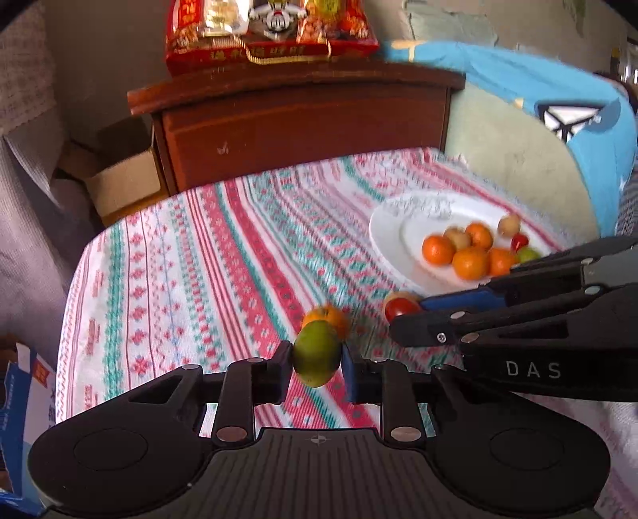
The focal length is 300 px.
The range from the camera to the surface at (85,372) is 17.7 centimeters.
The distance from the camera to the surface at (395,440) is 5.8 centimeters.
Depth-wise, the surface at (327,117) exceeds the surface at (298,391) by 17.6 centimeters.
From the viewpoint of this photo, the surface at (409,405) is 7.4 centimeters away.
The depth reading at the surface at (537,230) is 31.5 centimeters.
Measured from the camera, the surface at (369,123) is 39.2 centimeters away.
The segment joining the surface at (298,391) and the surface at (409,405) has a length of 12.2 centimeters.
